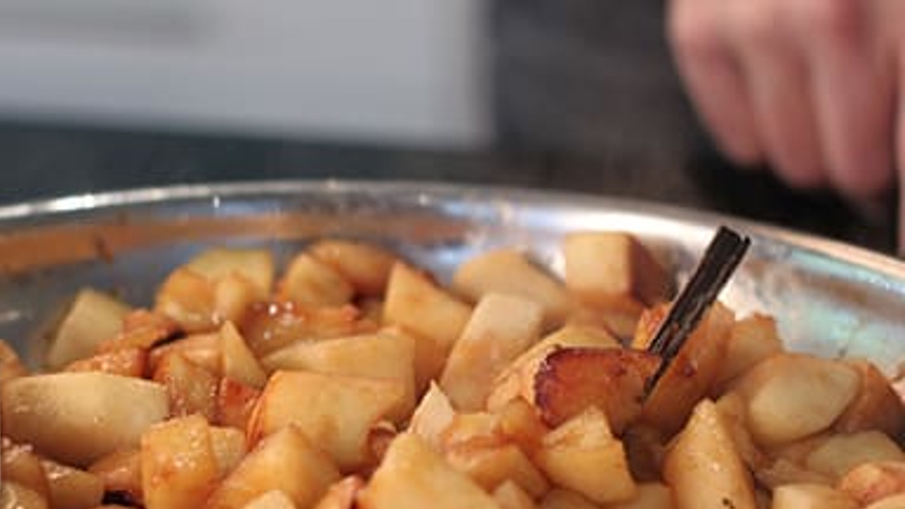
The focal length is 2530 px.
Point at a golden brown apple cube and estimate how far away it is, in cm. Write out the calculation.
Location: (81, 413)
Endpoints: (1, 415), (168, 408)
Apparent span = √((168 - 1)² + (415 - 408)²) = 167 px
True span ≈ 4.1 cm
Depth = focal length · true span / apparent span = 2530 · 4.1 / 167 = 62.1 cm
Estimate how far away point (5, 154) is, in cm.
87.1
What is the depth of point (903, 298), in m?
0.656
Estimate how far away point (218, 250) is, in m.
0.701
